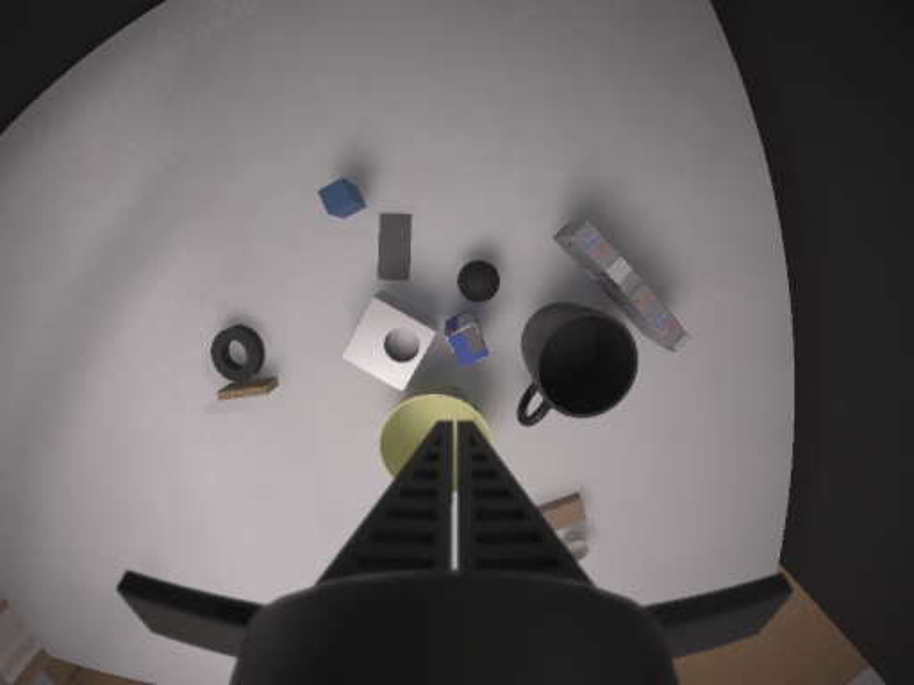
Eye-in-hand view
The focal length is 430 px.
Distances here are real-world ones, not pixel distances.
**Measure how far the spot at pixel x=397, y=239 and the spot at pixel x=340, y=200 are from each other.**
79 millimetres

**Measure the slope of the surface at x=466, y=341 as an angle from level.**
0°

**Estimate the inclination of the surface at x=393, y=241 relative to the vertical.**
90°

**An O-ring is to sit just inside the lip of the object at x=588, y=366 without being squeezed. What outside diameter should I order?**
84 millimetres

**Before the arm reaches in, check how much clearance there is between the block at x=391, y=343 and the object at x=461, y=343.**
6 millimetres

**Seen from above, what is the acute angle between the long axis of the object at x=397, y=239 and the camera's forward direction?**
7°

